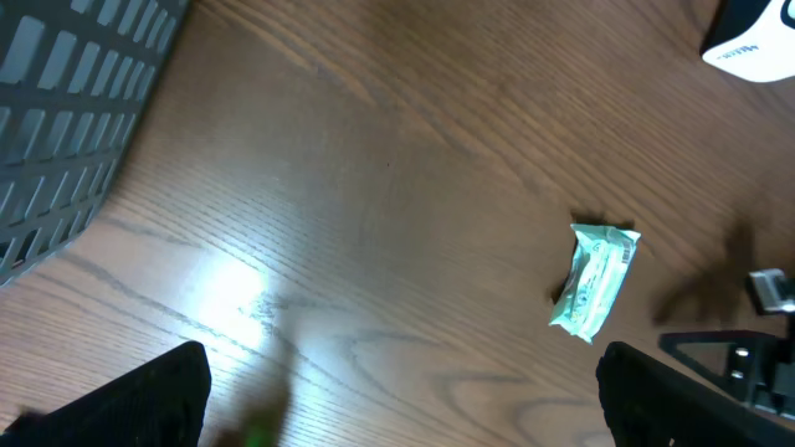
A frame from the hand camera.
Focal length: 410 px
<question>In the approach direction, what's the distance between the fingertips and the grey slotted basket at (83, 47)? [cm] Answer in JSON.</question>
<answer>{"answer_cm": 13.7}</answer>
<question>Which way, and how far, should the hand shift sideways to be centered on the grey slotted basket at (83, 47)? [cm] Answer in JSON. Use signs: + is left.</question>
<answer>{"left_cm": 15.0}</answer>
